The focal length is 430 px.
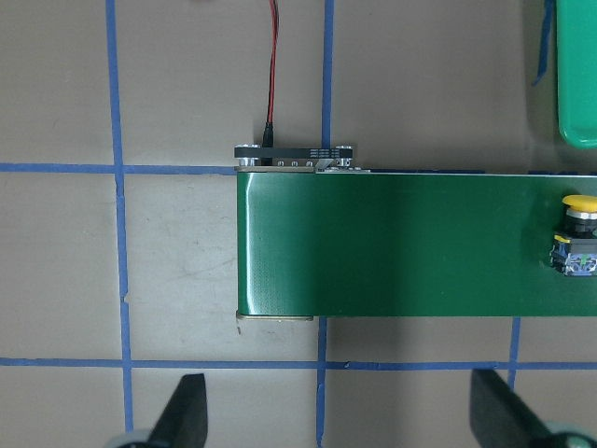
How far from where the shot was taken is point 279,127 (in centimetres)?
49.4

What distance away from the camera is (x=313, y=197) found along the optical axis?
436 mm

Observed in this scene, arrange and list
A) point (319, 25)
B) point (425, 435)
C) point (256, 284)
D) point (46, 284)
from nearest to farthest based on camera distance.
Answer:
point (256, 284), point (319, 25), point (46, 284), point (425, 435)

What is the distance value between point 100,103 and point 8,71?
0.11 metres

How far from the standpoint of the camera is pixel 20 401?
1.762ft

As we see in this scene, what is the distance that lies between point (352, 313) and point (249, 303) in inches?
4.21

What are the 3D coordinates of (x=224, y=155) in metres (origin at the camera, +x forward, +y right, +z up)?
(0.498, -0.088, 0.081)

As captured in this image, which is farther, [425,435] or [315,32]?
[425,435]

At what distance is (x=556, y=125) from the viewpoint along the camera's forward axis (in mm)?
500

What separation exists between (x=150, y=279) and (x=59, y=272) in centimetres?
10.8

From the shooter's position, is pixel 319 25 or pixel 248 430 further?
pixel 248 430

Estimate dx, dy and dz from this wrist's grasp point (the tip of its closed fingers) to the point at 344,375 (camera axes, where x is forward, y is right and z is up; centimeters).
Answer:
(37.9, 4.2, -12.9)

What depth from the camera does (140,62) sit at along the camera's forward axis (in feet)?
1.58

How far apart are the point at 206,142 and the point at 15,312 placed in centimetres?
31.1

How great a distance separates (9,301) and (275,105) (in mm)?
394

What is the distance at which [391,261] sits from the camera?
0.45m

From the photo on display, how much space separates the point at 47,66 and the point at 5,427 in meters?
0.45

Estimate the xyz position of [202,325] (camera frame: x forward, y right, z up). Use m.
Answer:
(0.527, -0.120, -0.121)

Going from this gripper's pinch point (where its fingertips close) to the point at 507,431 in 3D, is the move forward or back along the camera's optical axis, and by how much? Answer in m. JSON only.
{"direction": "back", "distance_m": 0.043}

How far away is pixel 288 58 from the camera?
48.4 centimetres

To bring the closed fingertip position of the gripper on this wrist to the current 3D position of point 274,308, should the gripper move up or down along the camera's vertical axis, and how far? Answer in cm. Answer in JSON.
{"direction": "down", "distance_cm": 2.8}

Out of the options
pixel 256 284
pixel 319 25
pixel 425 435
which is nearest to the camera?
pixel 256 284

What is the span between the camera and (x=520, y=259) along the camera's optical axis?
1.478 feet

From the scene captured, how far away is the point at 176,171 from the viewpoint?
1.640ft

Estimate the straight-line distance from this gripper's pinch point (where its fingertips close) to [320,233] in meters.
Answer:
0.28

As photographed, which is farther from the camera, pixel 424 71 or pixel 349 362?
pixel 349 362

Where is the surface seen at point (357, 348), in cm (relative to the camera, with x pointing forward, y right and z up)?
(53.5, 7.0, -15.2)
